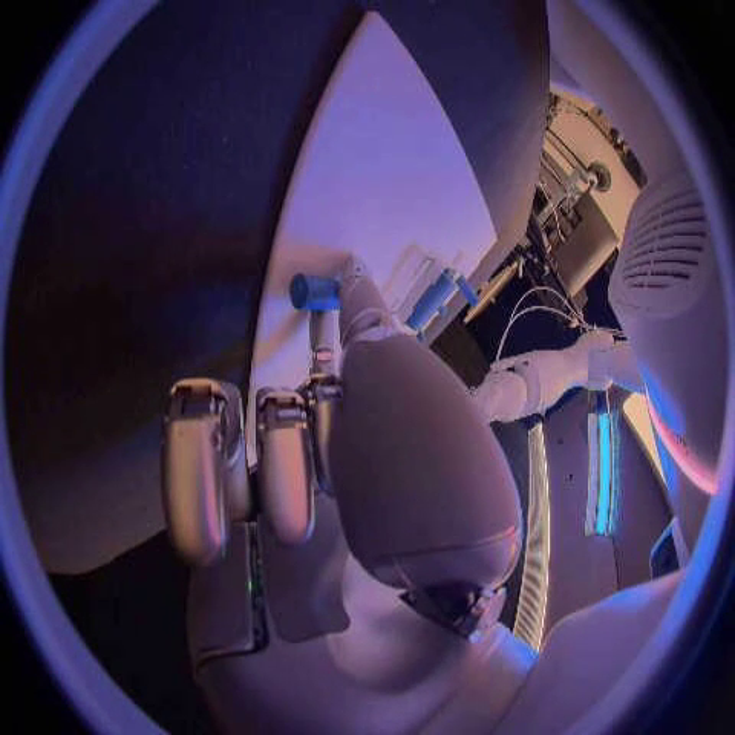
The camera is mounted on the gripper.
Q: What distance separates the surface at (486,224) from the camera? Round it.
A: 22 cm.
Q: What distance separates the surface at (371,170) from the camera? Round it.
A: 8 cm.
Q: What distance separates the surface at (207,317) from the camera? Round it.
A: 8 cm.
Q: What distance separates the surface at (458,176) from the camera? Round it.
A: 12 cm.
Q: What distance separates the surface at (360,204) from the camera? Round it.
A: 9 cm.
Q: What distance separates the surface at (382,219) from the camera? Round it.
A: 11 cm.
